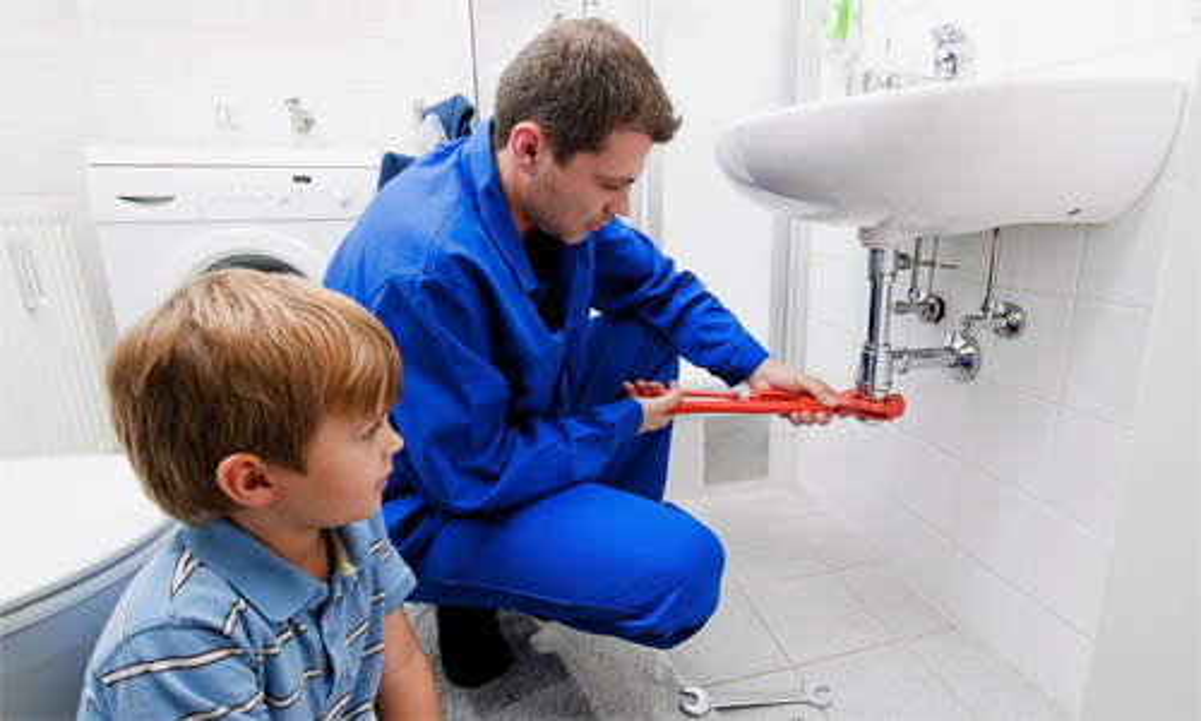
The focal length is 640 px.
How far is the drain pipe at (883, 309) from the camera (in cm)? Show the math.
Opposite edges: (886, 248), (886, 399)
Real size ~ 23.9 cm
Size in the image = 399 - 248 = 151 px
Depth = focal length * real size / size in the image = 640 * 23.9 / 151 = 101.3 cm
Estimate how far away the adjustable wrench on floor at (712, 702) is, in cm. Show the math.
Opposite edges: (679, 702), (833, 700)
Real size ~ 21.7 cm
Size in the image = sqrt((833 - 679)**2 + (702 - 700)**2) = 154 px
Depth = focal length * real size / size in the image = 640 * 21.7 / 154 = 90.2 cm
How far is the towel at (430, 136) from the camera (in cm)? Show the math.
Opposite edges: (379, 167), (475, 108)
Real size ~ 25.2 cm
Size in the image = sqrt((475 - 379)**2 + (167 - 108)**2) = 113 px
Depth = focal length * real size / size in the image = 640 * 25.2 / 113 = 142.7 cm
